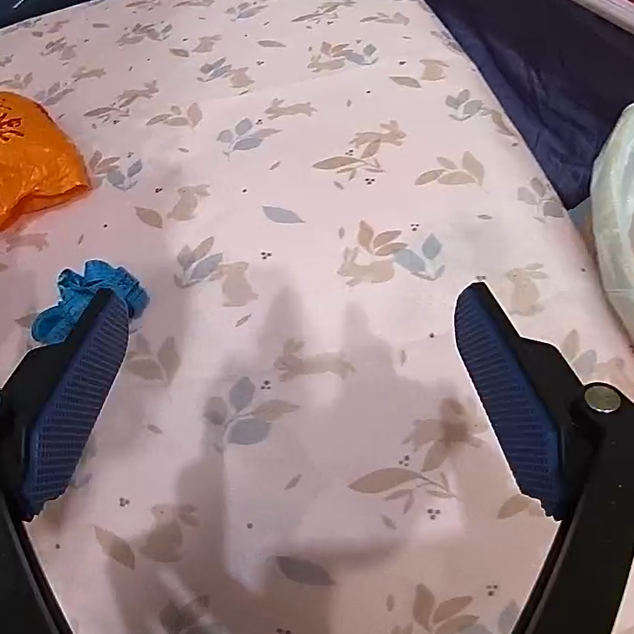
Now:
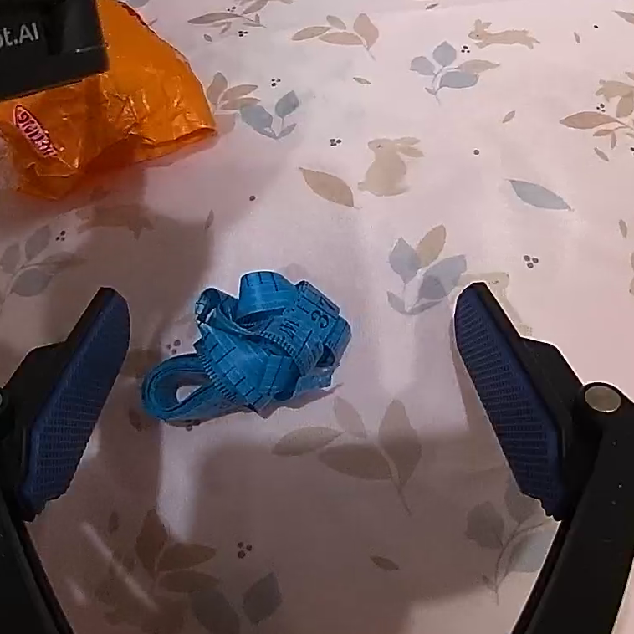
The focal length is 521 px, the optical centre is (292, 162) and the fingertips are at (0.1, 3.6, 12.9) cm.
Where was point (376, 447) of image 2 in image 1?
[156, 361]
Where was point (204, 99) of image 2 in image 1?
[84, 167]
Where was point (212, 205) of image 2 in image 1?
[83, 230]
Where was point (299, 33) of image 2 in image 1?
[151, 119]
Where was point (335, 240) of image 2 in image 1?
[147, 246]
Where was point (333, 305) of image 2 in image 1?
[134, 279]
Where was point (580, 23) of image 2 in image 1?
[355, 91]
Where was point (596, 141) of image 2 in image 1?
[337, 177]
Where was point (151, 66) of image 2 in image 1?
[49, 147]
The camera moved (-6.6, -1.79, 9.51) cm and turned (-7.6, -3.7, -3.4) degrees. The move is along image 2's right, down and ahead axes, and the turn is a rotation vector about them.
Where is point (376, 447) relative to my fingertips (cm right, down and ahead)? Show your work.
Match in image 1: (156, 361)
Lens distortion: too large to triangulate
Depth by eye ~ 10.9 cm
Right of the camera ~ 2.0 cm
Down from the camera ~ 6.7 cm
From the fingertips = (right, down, depth) - fingertips = (2.0, 6.7, 10.9) - (0.1, 3.6, 12.9) = (1.9, 3.1, -2.0) cm
Would the fingertips close on that exact spot? no
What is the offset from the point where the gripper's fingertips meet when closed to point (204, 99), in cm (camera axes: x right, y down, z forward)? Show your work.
Match in image 1: (84, 167)
Lens distortion: too large to triangulate
Depth by eye ~ 17.6 cm
Right of the camera = (x - centre x) * depth / focal length = (204 - 292) * 17.6 / 521 = -3.0 cm
Down from the camera = (y - centre y) * depth / focal length = (99 - 162) * 17.6 / 521 = -2.1 cm
From the fingertips = (right, down, depth) - fingertips = (-3.0, -2.1, 17.6) - (0.1, 3.6, 12.9) = (-3.1, -5.7, 4.7) cm
Would the fingertips close on that exact spot? no
